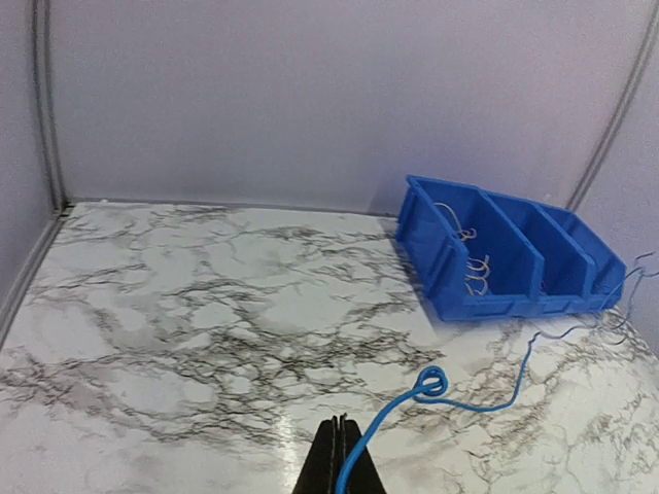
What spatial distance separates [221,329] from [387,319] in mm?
212

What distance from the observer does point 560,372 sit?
1.420ft

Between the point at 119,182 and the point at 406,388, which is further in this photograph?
the point at 119,182

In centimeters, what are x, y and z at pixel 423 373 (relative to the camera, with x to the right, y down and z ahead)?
(9.9, 13.5, 36.9)

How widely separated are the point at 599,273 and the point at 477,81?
0.470 m

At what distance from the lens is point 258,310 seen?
1.360 feet

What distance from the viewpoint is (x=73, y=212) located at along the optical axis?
1.528 ft

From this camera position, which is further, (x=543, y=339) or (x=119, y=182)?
(x=119, y=182)

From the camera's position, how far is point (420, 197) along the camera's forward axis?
1.690 ft

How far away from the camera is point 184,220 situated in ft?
1.696

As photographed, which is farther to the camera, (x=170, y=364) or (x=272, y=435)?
(x=170, y=364)

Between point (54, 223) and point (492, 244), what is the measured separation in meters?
0.756

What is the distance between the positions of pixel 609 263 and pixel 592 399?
32.2 cm

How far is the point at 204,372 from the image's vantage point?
1.083 ft

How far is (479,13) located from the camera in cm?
46.3

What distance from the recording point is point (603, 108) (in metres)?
0.633

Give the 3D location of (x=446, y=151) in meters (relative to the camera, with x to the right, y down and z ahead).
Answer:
(0.215, -0.199, 0.636)

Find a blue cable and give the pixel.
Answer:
(431, 384)
